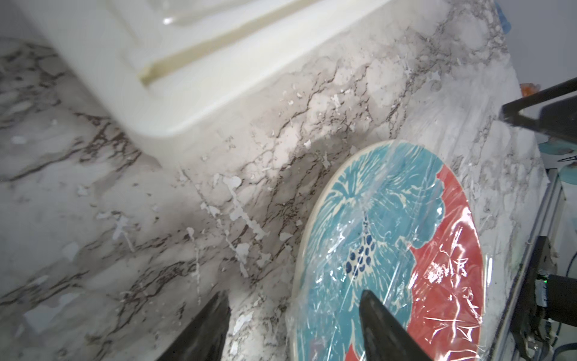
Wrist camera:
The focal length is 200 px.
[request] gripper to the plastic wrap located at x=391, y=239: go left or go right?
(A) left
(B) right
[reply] B
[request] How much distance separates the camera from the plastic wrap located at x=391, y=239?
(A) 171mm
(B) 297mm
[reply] A
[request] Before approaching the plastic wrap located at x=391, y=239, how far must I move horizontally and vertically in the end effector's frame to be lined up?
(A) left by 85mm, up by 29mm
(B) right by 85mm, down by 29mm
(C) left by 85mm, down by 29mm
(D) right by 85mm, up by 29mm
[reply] B
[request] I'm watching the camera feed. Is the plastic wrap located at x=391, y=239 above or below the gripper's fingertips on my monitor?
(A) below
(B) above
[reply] B
